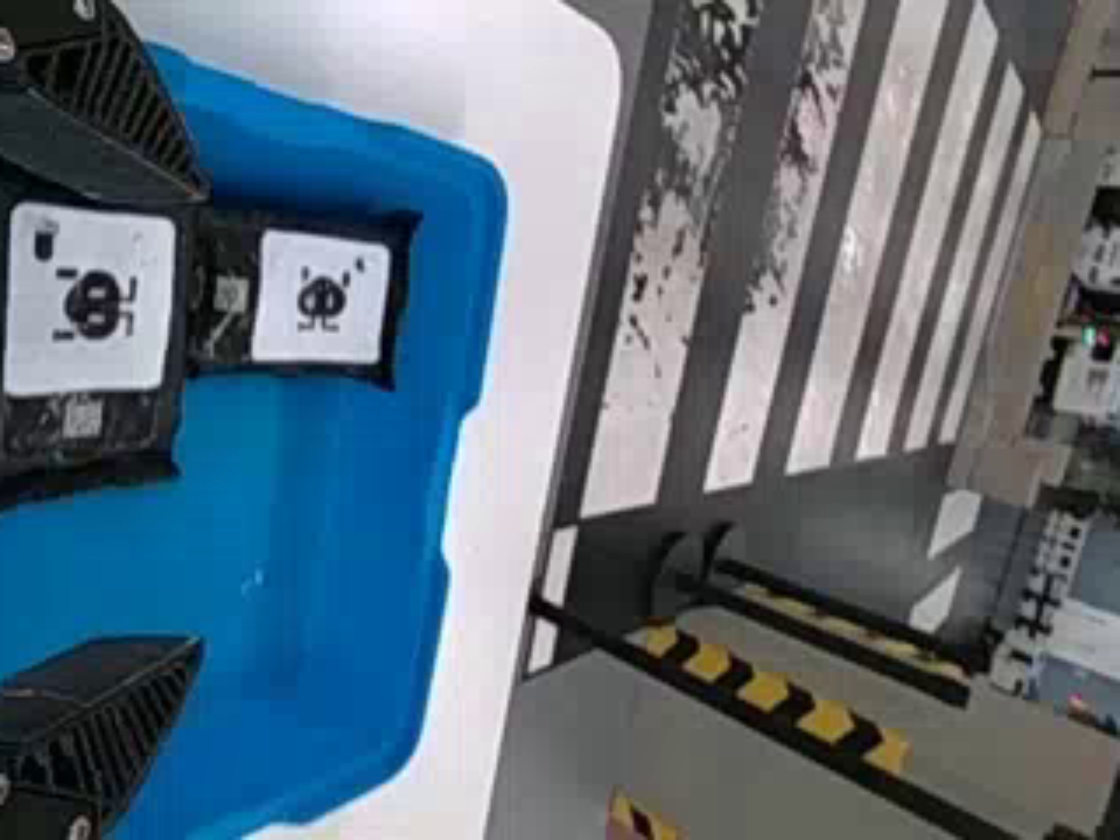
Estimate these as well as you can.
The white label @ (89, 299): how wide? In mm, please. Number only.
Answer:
54
